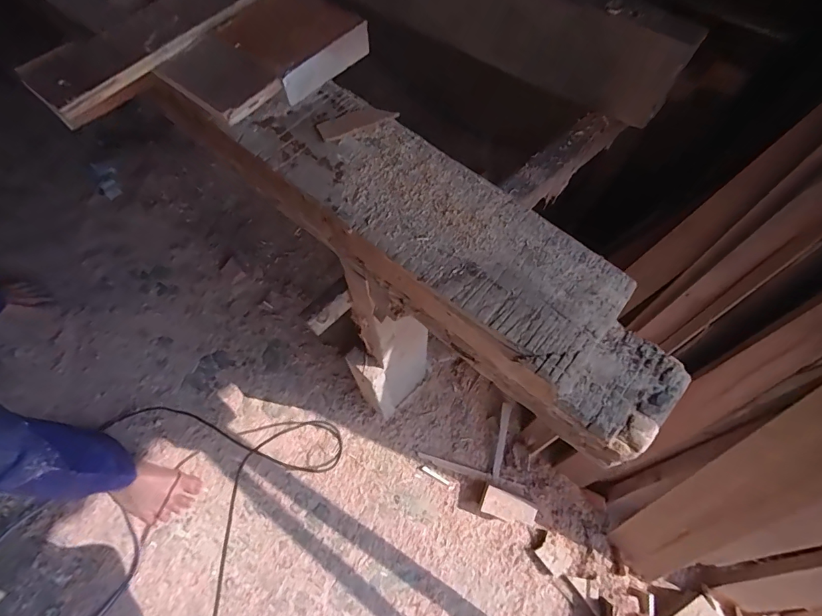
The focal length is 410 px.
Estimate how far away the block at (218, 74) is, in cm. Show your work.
Endpoints: (155, 70), (281, 88)
Actual size ≈ 11.4 cm
Apparent size = √((281 − 155)² + (88 − 70)²) = 127 px
Distance from the camera = focal length × actual size ÷ apparent size = 410 × 11.4 ÷ 127 = 36.8 cm
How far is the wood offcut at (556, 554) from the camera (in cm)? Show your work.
Endpoints: (545, 538), (570, 567)
Actual size ≈ 8.0 cm
Apparent size = √((570 − 545)² + (567 − 538)²) = 38 px
Distance from the camera = focal length × actual size ÷ apparent size = 410 × 8.0 ÷ 38 = 86.3 cm
